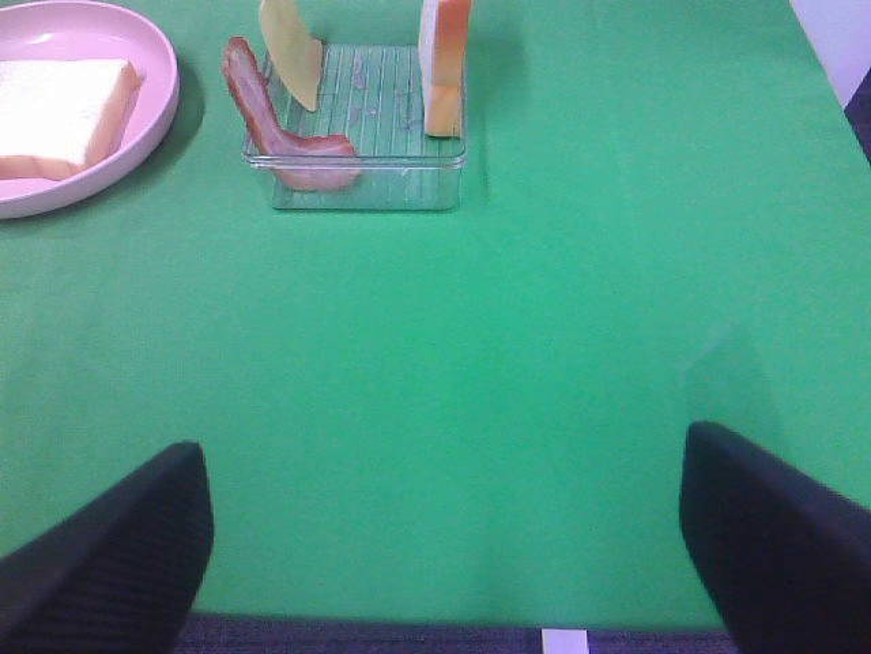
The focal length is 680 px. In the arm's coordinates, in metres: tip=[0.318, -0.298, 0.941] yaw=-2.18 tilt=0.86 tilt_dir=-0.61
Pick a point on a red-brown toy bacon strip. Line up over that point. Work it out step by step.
Red-brown toy bacon strip: pixel (247, 85)
Where the gripper would land: (424, 599)
Error right in the image ≈ -0.104 m
Error up in the image ≈ 0.275 m
Image right, in the arm's axes = (cos(yaw), sin(yaw)) = (cos(-2.18), sin(-2.18)) = (-0.572, -0.820)
Image up, in the arm's axes = (-sin(yaw), cos(yaw)) = (0.820, -0.572)
Move = error right × image right + error up × image up = -0.104 × (-0.572, -0.820) + 0.275 × (0.820, -0.572) = (0.285, -0.072) m
Goal = tip + move = (0.318, -0.298) + (0.285, -0.072) = (0.603, -0.370) m
Distance to move = √(0.285² + (-0.072)²) = 0.294 m
Lined up before the move (within 0.02 m)? 0.294 ≥ 0.02, so no
